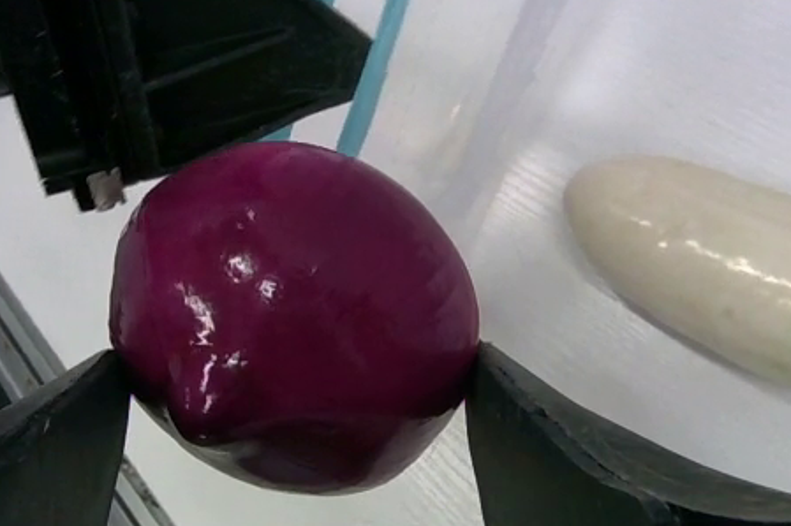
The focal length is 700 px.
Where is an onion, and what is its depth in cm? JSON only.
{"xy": [296, 312], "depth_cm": 11.8}
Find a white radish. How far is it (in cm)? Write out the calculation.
Position in the image: (767, 277)
Opposite edges: (705, 346), (758, 186)
Apparent size = √((758 - 705)² + (346 - 186)²) = 169 px
Physical size ≈ 5.5 cm
Distance = focal length · physical size / apparent size = 700 · 5.5 / 169 = 22.8 cm
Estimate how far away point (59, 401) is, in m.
0.11
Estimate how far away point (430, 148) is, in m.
0.34
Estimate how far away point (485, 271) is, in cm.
31.2
